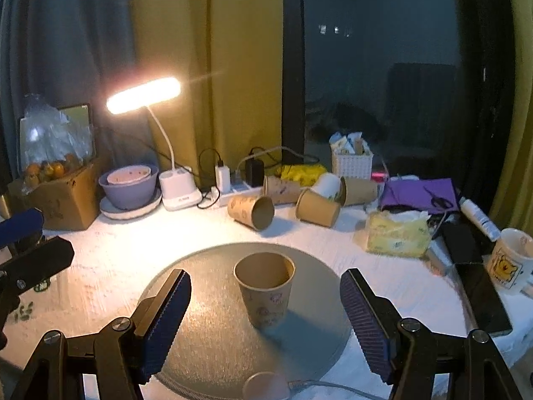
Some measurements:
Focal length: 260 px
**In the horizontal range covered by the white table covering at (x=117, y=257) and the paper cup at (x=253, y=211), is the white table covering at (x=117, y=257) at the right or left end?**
left

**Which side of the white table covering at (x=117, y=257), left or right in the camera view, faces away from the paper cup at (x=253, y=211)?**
left

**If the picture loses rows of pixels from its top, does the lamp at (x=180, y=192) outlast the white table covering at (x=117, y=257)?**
no

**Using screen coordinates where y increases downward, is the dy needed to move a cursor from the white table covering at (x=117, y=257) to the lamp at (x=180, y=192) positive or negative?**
negative

